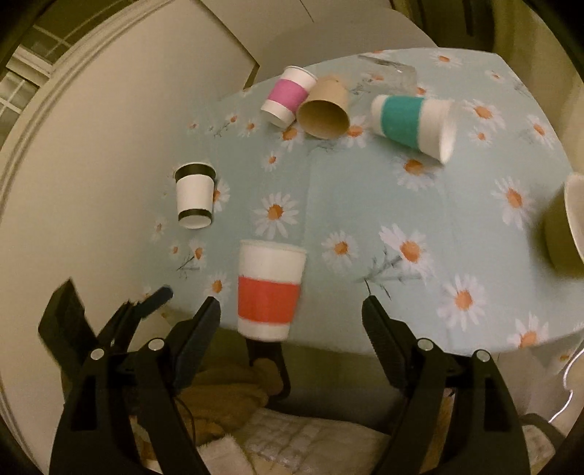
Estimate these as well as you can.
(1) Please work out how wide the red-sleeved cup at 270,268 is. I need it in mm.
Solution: 60 millimetres
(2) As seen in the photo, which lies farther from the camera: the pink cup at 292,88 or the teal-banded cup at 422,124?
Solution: The pink cup
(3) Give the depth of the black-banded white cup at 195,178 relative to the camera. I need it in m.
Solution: 0.319 metres
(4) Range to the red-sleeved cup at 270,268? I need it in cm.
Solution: 19.9 centimetres
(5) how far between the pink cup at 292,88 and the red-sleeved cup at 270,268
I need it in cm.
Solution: 26.4 centimetres
